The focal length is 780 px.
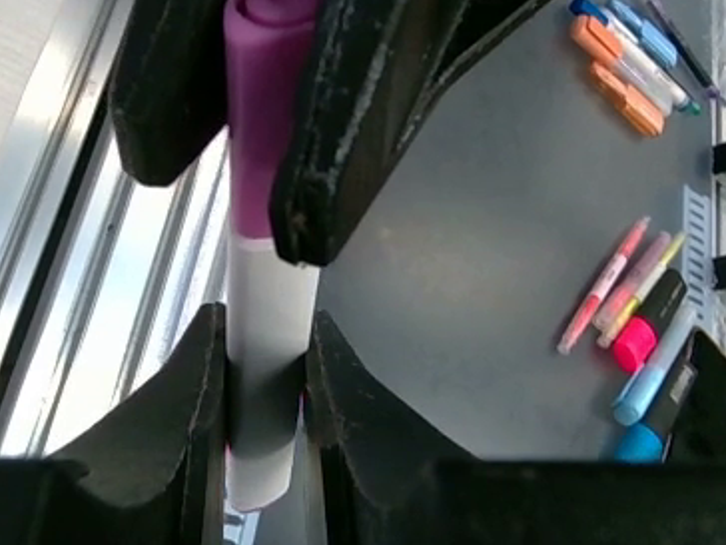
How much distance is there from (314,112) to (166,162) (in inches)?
0.70

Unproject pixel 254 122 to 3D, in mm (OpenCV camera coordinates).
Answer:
(-11, -15, 77)

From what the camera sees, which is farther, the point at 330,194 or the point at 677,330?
the point at 677,330

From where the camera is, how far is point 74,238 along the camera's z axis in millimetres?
348

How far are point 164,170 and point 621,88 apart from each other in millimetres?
613

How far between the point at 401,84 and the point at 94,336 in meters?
0.31

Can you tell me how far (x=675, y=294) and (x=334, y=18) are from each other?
0.60 meters

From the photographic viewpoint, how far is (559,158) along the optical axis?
22.90 inches

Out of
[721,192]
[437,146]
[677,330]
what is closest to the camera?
[437,146]

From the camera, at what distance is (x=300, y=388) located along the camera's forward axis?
0.13m

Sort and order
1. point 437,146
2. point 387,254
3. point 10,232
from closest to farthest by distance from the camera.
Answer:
point 10,232, point 387,254, point 437,146

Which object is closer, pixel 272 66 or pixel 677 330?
pixel 272 66

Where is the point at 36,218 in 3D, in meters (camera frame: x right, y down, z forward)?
(-0.148, -0.024, 0.339)

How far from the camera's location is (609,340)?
560 millimetres

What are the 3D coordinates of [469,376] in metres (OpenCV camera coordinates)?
(0.063, 0.062, 0.484)

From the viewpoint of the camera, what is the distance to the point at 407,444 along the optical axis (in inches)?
3.24

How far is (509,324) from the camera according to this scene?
51.4cm

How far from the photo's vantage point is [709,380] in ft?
2.03

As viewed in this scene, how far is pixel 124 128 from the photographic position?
0.227 feet

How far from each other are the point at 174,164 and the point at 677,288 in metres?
0.60

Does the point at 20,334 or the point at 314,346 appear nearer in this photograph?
the point at 314,346

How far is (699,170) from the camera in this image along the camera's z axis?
0.70 meters
